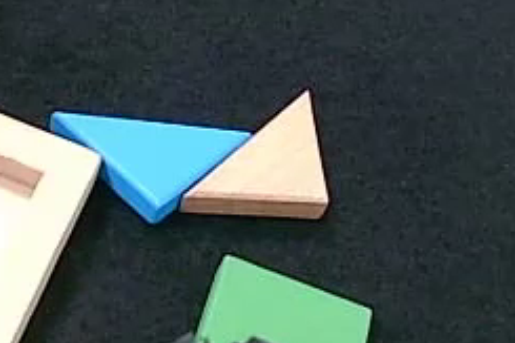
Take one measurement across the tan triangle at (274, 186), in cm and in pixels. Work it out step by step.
Real size ≈ 2.2 cm
Edges: (241, 148), (303, 219)
Size in the image = √((303 - 241)² + (219 - 148)²) = 94 px
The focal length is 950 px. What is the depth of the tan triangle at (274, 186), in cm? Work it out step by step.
Distance from the camera = focal length · real size / size in the image = 950 · 2.2 / 94 = 22.2 cm
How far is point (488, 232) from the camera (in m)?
0.234
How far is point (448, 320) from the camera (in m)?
0.218
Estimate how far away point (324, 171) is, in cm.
22.9
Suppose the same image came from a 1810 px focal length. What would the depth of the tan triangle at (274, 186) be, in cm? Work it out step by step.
Distance from the camera = focal length · real size / size in the image = 1810 · 2.2 / 94 = 42.4 cm
